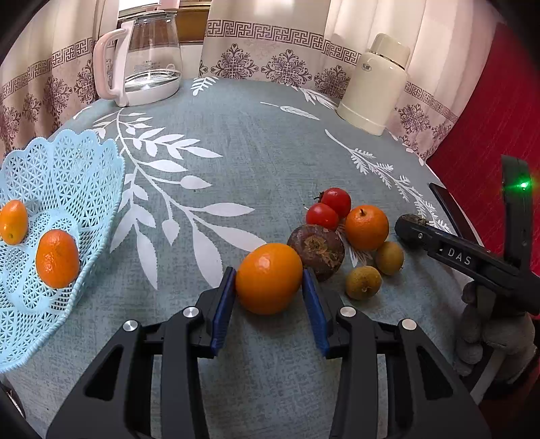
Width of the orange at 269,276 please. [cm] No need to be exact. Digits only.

3

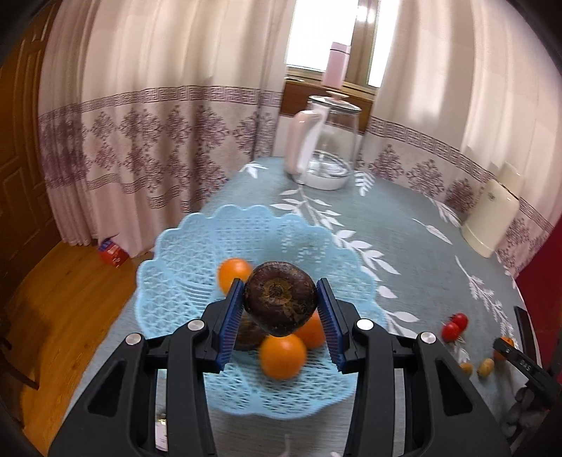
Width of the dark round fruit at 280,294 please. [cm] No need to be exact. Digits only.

4

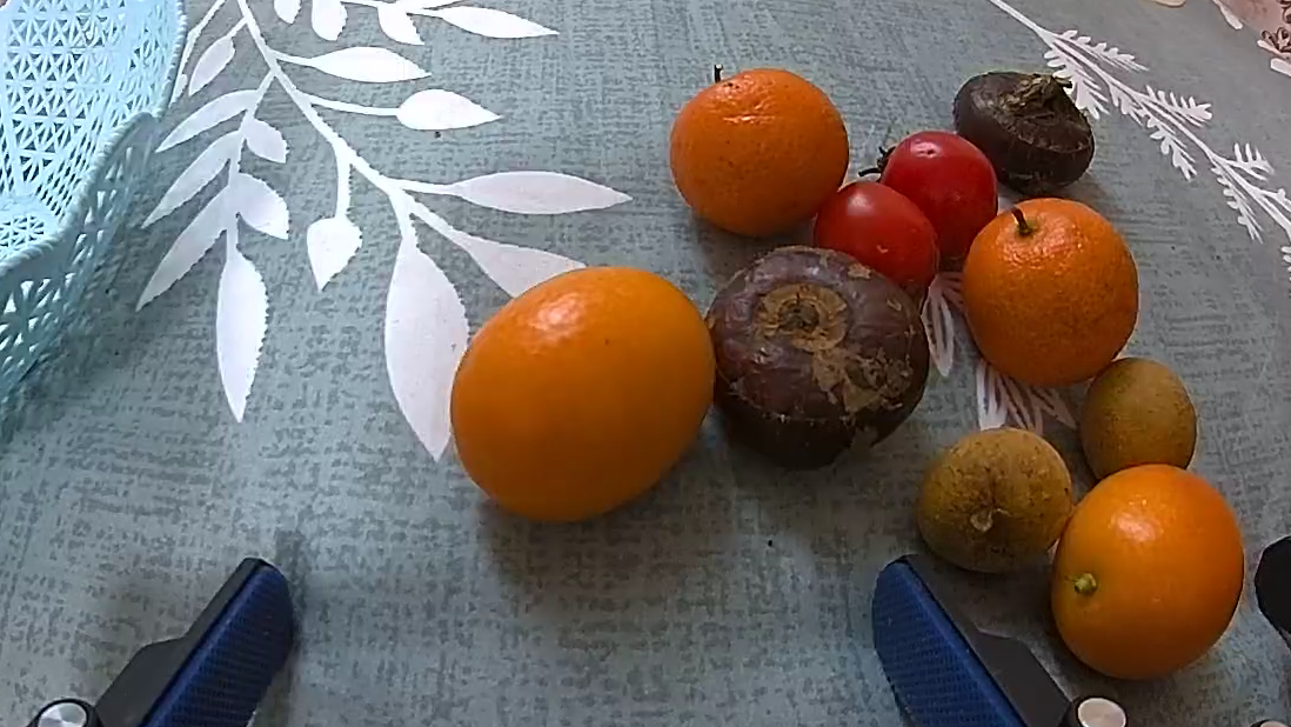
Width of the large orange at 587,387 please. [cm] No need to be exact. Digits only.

4

